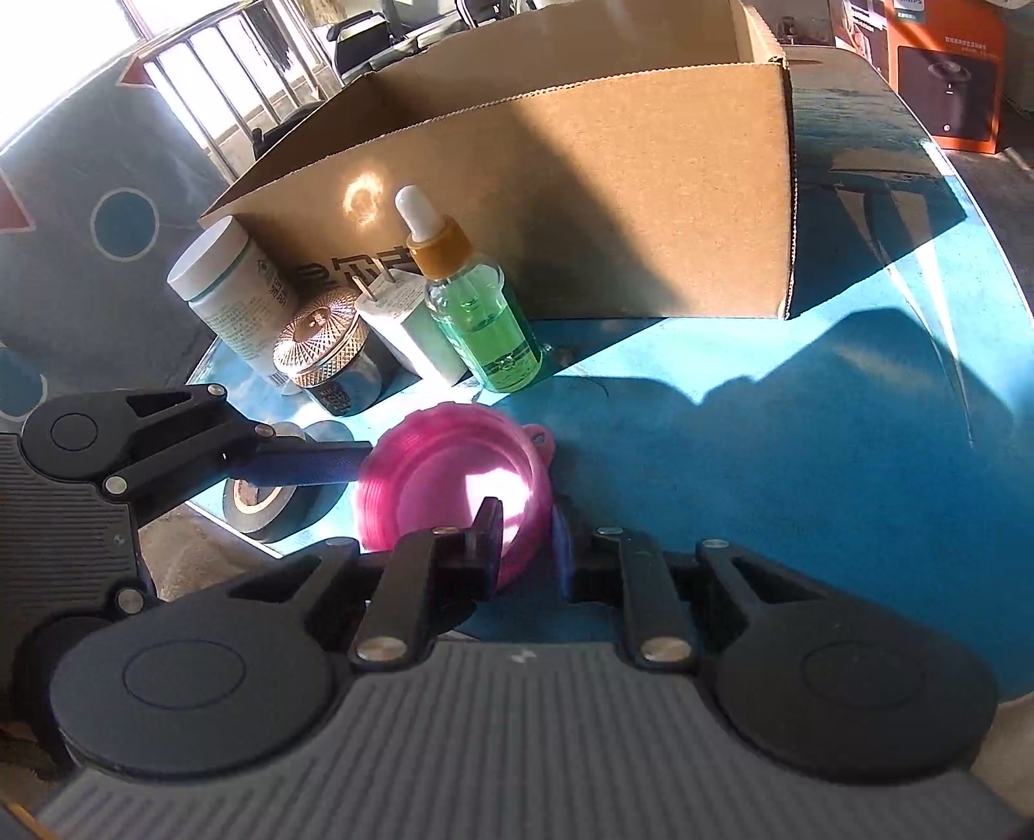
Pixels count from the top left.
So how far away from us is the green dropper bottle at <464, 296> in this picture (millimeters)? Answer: About 174 mm.
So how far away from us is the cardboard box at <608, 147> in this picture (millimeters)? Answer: About 142 mm.
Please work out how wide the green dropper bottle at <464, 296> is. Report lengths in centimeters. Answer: About 3.0 cm, judging by the image.
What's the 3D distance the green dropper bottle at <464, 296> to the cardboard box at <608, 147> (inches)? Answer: Best guess: 2.9 in.
